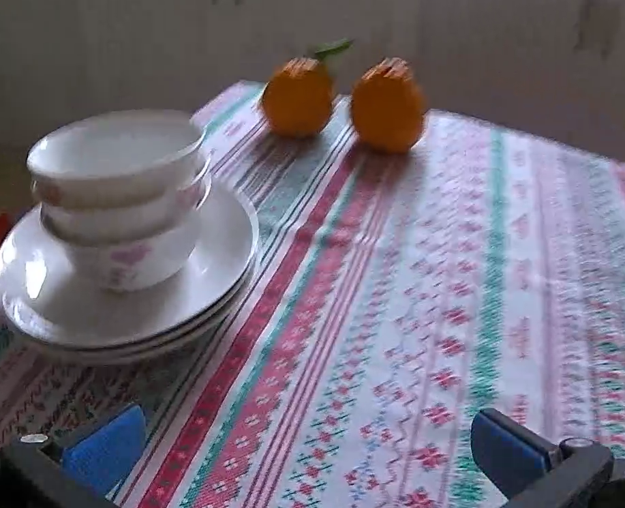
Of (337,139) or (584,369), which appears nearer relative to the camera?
(584,369)

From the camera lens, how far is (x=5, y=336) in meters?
0.301

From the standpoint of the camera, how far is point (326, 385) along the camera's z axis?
0.287 m

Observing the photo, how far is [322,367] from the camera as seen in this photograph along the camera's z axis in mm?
297

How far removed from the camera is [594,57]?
929 mm

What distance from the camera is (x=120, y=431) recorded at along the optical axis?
4.39 inches

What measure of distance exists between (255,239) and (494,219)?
9.04 inches

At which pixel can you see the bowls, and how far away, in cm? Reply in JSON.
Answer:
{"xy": [118, 196], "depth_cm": 24.8}

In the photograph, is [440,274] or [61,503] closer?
[61,503]

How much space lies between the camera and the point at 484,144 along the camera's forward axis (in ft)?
1.791

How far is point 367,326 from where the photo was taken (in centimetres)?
32.4

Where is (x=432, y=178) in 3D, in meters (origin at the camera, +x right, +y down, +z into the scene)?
(0.115, -0.073, 0.477)

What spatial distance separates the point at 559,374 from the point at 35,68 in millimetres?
1543

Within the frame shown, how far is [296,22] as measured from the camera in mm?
1075

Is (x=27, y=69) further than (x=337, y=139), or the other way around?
(x=27, y=69)

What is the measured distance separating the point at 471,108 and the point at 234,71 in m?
0.572

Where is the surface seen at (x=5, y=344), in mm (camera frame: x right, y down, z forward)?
(-208, 58, 295)

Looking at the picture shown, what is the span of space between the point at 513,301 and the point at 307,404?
174 millimetres
